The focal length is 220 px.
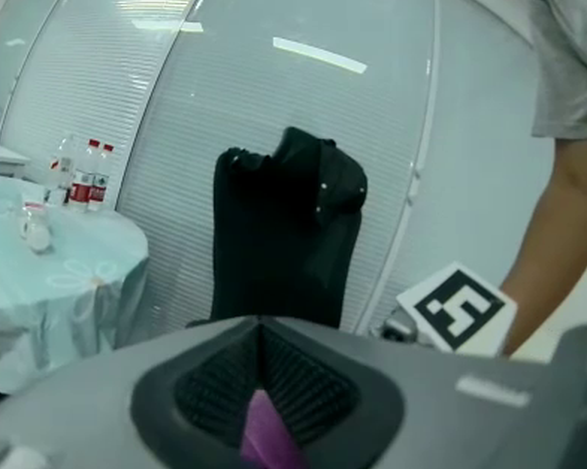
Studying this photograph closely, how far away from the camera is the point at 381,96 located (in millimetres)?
806

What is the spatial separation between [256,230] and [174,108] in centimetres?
64.1

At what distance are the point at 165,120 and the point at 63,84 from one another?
69.9 centimetres

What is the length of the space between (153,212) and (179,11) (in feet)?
3.101

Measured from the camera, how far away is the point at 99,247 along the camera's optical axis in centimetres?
38.1

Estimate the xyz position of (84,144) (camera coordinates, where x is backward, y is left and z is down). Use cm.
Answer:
(-67.9, 91.6, -39.0)

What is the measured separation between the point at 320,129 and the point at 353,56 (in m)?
0.368

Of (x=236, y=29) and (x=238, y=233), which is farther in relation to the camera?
(x=236, y=29)

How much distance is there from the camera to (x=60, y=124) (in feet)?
2.101

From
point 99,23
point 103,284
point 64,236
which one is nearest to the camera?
point 103,284

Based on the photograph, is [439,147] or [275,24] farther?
[439,147]

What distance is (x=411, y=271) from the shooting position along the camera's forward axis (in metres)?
0.926

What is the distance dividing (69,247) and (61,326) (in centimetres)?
20.3

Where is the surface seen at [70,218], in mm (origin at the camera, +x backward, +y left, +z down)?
(-420, 585, -26)

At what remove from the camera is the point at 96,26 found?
1.881 feet

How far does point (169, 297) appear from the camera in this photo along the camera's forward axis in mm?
832

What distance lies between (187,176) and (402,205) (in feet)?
2.799

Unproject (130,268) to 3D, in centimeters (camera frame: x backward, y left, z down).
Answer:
(-37.8, 32.2, 7.6)

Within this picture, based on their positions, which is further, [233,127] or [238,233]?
[233,127]

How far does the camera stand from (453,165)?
889 mm

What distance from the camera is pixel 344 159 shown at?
65.9 cm

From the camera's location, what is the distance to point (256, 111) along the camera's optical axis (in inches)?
29.89

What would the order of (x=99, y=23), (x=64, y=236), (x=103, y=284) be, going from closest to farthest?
(x=103, y=284) < (x=64, y=236) < (x=99, y=23)
